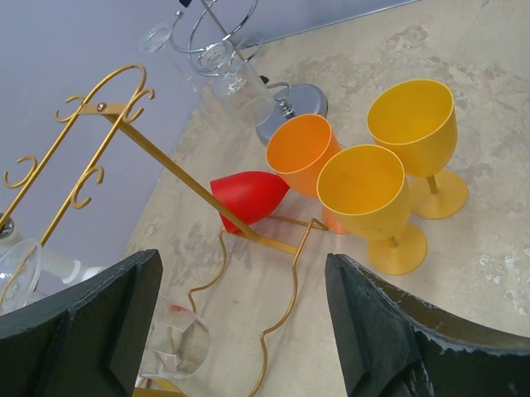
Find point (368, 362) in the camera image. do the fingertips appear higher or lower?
Higher.

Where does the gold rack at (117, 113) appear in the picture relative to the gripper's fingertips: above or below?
Above.

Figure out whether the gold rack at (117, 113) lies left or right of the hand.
Left!

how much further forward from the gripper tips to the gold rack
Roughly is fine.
174mm forward.

